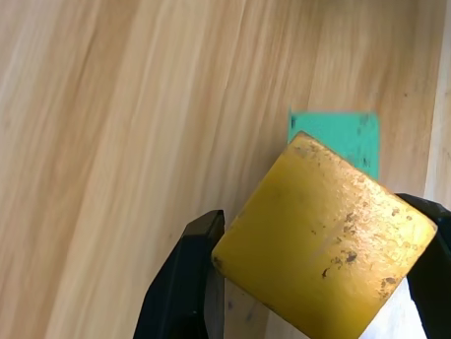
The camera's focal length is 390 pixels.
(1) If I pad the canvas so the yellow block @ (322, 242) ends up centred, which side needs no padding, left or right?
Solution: left
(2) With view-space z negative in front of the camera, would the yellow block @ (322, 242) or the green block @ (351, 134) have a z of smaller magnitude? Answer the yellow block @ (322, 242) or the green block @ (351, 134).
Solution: the yellow block
